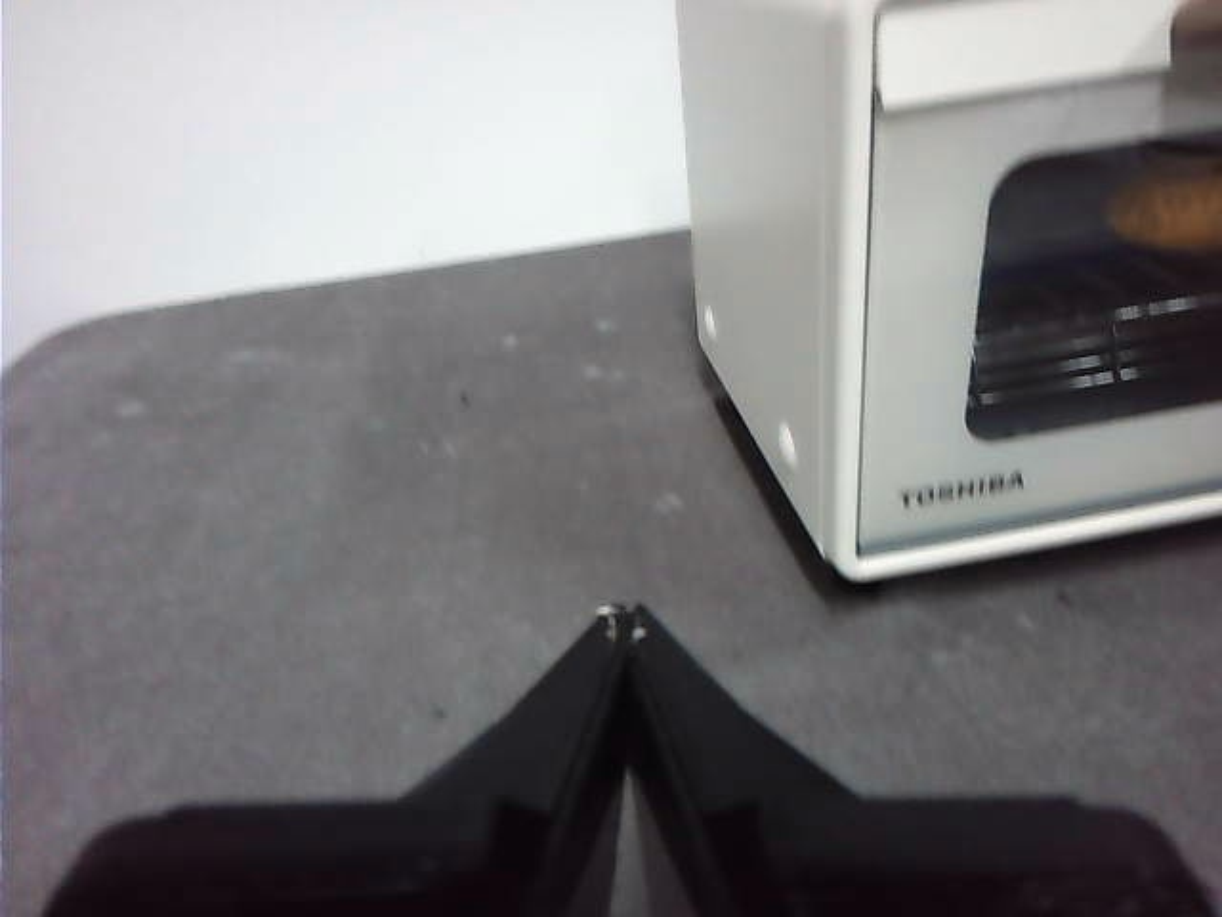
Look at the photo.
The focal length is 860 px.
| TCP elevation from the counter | 12.8 cm |
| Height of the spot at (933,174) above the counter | 15.6 cm |
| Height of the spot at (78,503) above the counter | 0.0 cm |
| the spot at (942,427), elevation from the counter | 7.9 cm |
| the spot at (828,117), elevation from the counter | 17.1 cm |
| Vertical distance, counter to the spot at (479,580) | 0.0 cm |
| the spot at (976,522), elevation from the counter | 4.0 cm |
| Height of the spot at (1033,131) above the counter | 16.2 cm |
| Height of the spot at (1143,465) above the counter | 5.1 cm |
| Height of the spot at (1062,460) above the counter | 5.8 cm |
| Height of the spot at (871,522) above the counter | 4.8 cm |
